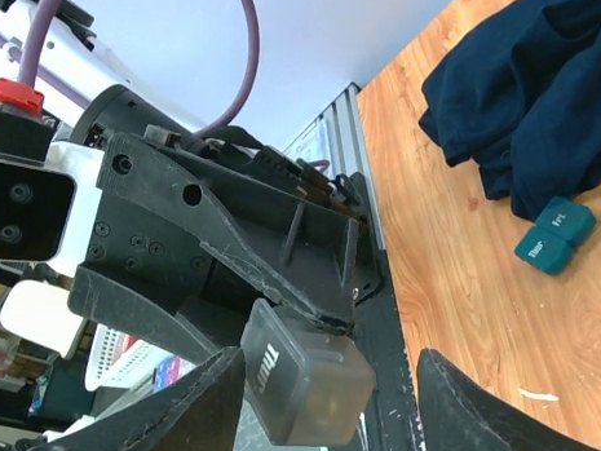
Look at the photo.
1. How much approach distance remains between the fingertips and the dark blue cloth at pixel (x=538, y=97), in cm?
~33.4 cm
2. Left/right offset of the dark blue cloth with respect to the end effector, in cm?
17.0 cm to the right
